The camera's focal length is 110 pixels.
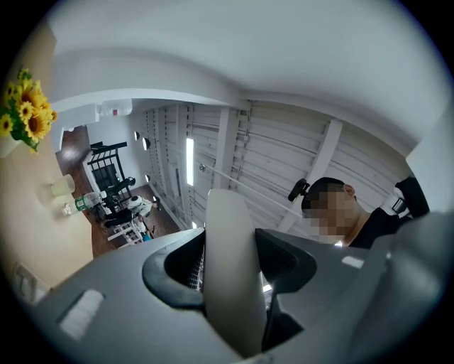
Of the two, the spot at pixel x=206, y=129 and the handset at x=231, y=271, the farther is the spot at pixel x=206, y=129.
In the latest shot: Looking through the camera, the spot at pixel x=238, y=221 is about 0.3 feet away.
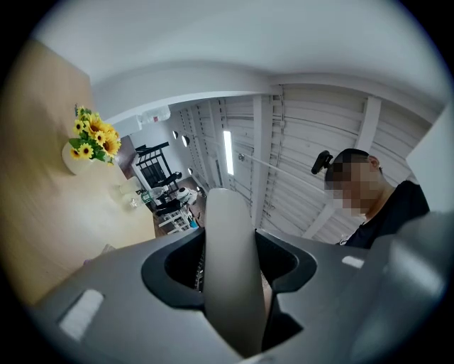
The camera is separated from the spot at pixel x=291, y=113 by 4.9 feet.
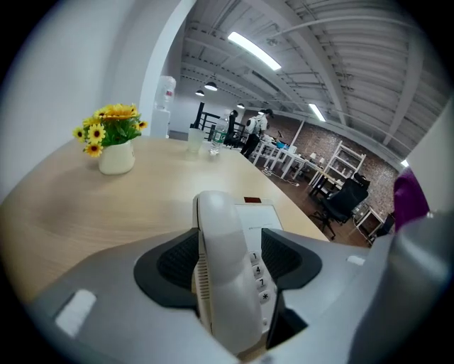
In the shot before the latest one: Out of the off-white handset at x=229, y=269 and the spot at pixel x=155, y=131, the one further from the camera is the spot at pixel x=155, y=131.
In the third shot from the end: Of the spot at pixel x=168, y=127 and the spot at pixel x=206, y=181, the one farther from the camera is the spot at pixel x=168, y=127.
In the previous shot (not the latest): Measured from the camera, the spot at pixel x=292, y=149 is 5.9 feet away.
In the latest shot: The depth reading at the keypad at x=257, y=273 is 0.4 feet.
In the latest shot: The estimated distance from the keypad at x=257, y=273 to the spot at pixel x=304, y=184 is 14.4 feet.
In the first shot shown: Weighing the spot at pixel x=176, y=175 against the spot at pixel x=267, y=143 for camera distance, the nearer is the spot at pixel x=267, y=143.
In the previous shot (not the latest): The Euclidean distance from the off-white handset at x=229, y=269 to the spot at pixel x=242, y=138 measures 9.8 feet.
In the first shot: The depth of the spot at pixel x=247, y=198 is 7.8 feet.
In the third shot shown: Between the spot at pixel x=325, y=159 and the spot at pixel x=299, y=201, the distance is 8.8 feet.
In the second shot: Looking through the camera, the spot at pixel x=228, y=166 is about 9.6 feet away.
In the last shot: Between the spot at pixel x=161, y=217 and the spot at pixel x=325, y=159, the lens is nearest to the spot at pixel x=161, y=217.
